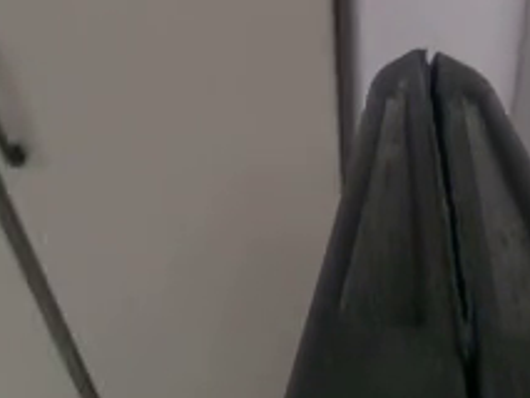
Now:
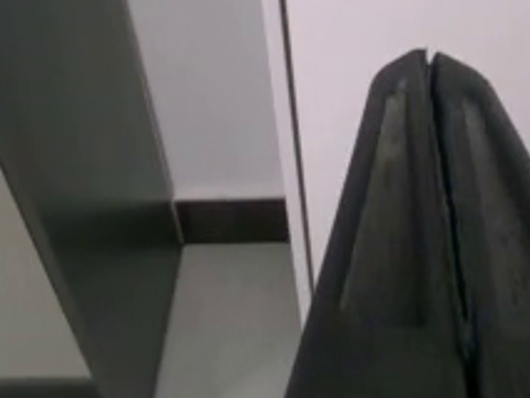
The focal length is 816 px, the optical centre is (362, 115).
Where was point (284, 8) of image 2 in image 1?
out of view
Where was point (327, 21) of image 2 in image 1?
out of view
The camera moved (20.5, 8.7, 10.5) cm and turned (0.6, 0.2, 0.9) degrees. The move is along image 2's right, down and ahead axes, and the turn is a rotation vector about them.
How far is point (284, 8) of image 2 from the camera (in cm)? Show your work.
In image 1: out of view, so can't triangulate
Depth: about 42.2 cm
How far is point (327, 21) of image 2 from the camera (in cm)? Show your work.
In image 1: out of view, so can't triangulate
Depth: about 42.7 cm
